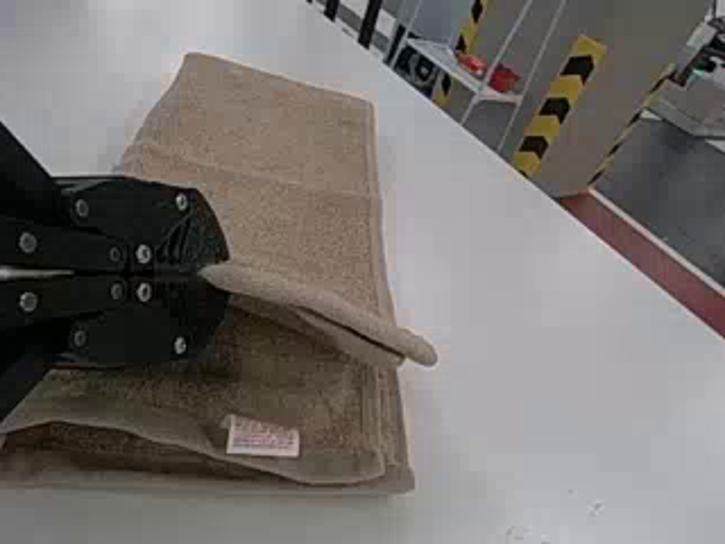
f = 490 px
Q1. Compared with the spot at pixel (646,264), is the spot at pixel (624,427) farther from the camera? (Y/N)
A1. N

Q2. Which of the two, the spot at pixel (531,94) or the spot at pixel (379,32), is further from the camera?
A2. the spot at pixel (379,32)

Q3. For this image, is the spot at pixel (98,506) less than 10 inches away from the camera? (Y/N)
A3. Y

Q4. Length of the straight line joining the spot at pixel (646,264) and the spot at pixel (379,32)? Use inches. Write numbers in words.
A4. one hundred eight inches

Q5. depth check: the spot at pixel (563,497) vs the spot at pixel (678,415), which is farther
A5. the spot at pixel (678,415)

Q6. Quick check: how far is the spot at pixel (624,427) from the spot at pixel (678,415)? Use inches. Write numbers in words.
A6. two inches

